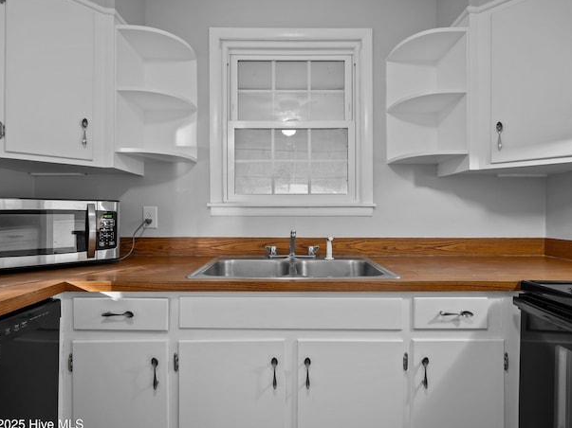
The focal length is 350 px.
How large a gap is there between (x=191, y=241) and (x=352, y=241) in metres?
0.94

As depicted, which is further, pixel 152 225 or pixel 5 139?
pixel 152 225

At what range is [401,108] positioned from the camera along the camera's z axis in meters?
1.95

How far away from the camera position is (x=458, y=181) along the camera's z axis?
6.67ft

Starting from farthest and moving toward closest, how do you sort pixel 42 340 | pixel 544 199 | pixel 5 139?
1. pixel 544 199
2. pixel 5 139
3. pixel 42 340

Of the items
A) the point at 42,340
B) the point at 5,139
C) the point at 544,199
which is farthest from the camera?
the point at 544,199

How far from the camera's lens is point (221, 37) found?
2.04 metres

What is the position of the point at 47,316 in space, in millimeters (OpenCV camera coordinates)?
(-831, 360, 1222)

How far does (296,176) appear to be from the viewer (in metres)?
2.10

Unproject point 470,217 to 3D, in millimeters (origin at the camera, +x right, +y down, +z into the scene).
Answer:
(1086, 20, 2036)

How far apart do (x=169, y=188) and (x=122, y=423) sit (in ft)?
3.92

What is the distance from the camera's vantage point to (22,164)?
166 centimetres

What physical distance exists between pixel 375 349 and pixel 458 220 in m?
1.09

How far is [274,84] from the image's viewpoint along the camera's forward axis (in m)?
2.11

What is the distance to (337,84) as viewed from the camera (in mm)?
2113

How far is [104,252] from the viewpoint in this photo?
66.3 inches

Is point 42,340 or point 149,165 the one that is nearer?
point 42,340

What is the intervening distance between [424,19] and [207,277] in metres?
1.92

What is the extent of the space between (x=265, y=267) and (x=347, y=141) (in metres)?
0.89

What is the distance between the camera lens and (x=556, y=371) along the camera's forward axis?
1.13 meters

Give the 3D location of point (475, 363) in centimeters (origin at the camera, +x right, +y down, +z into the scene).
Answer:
(73, 57, 132)

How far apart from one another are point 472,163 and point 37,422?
6.73 feet
